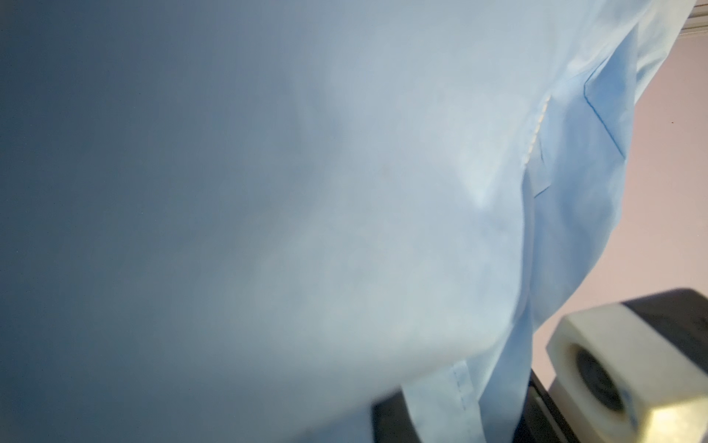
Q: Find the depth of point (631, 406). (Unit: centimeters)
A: It's 6.9 cm away.
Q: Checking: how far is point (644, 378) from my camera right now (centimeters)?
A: 6.8 cm from the camera.
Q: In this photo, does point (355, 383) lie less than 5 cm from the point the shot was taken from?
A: No
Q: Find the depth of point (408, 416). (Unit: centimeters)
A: The camera is 6.3 cm from point (408, 416).
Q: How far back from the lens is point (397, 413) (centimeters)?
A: That's 6.2 cm.
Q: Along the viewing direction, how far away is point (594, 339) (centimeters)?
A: The camera is 7.8 cm from point (594, 339).
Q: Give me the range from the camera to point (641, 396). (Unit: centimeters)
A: I'd estimate 6.6 cm.
